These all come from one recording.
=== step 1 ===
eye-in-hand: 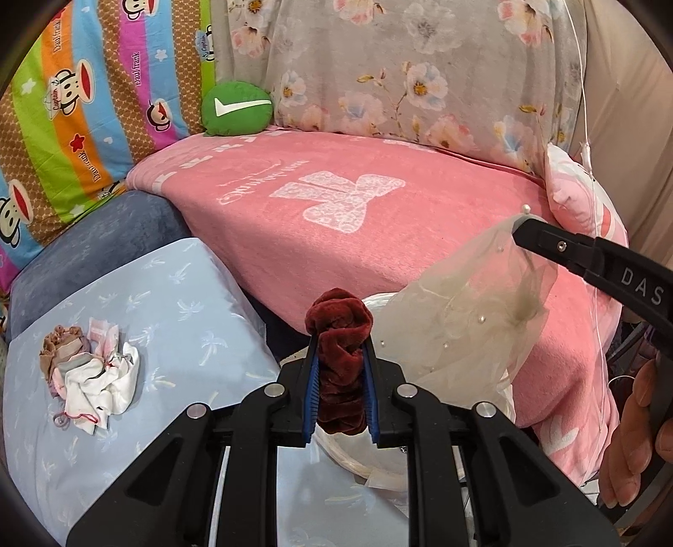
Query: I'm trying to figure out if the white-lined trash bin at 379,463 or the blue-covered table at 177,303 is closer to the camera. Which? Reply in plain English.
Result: Between the blue-covered table at 177,303 and the white-lined trash bin at 379,463, the nearer to the camera turns out to be the white-lined trash bin.
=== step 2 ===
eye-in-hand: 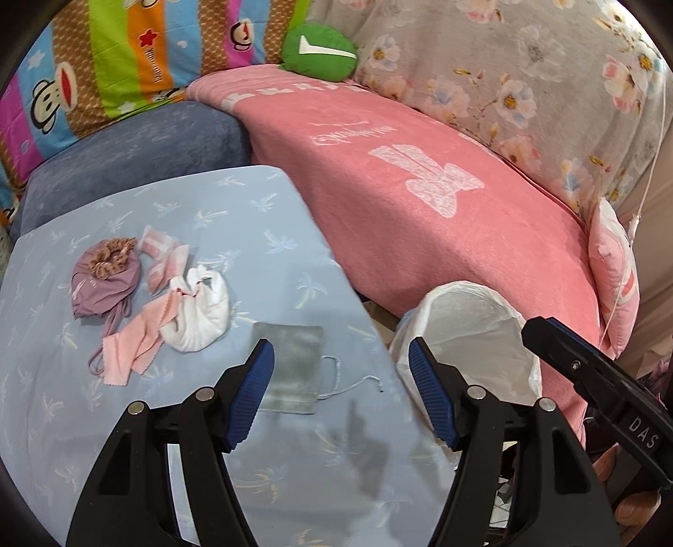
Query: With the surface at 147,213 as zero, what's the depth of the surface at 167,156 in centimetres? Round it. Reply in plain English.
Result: Compared with the surface at 147,213, the surface at 167,156 is farther from the lens by 17 centimetres.
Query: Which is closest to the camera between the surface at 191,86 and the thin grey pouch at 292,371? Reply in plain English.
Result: Weighing the surface at 191,86 against the thin grey pouch at 292,371 for camera distance, the nearer is the thin grey pouch at 292,371.
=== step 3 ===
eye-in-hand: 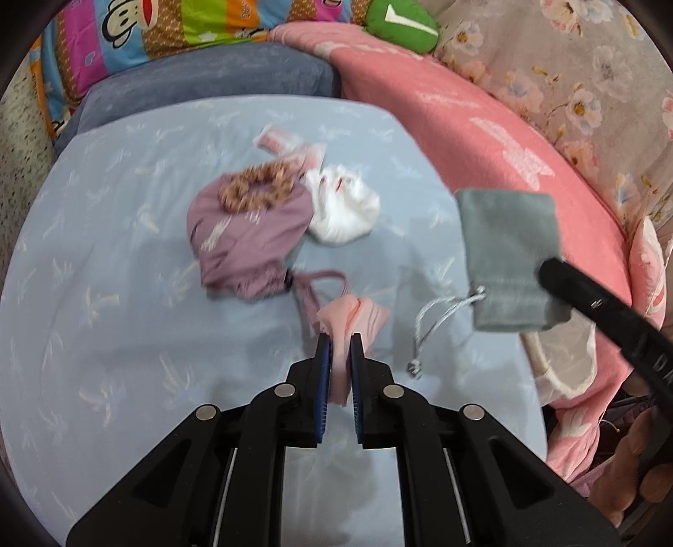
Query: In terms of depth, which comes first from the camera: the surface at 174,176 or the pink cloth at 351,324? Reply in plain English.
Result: The nearer to the camera, of the surface at 174,176 and the pink cloth at 351,324, is the pink cloth at 351,324.
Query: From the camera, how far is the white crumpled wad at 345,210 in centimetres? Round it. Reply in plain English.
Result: Relative to the camera, the white crumpled wad at 345,210 sits at a depth of 25 centimetres.
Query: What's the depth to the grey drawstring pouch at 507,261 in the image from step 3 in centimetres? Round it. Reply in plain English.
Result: From the look of it, the grey drawstring pouch at 507,261 in the image from step 3 is 12 centimetres from the camera.
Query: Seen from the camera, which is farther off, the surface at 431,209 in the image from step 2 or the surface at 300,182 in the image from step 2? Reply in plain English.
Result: When the surface at 431,209 in the image from step 2 and the surface at 300,182 in the image from step 2 are compared by camera distance, the farther is the surface at 300,182 in the image from step 2.
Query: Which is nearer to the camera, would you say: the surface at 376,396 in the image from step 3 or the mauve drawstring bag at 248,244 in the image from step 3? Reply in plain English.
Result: Of the surface at 376,396 in the image from step 3 and the mauve drawstring bag at 248,244 in the image from step 3, the lower depth value goes to the surface at 376,396 in the image from step 3.
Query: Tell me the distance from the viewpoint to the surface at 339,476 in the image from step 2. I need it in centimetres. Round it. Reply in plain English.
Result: The camera sees the surface at 339,476 in the image from step 2 at a depth of 19 centimetres.
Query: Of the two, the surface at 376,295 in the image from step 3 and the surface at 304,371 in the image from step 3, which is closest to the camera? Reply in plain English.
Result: Between the surface at 376,295 in the image from step 3 and the surface at 304,371 in the image from step 3, the one closer to the camera is the surface at 304,371 in the image from step 3.
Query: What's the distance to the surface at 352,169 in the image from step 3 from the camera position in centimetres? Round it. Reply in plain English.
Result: The camera's distance to the surface at 352,169 in the image from step 3 comes out to 31 centimetres.
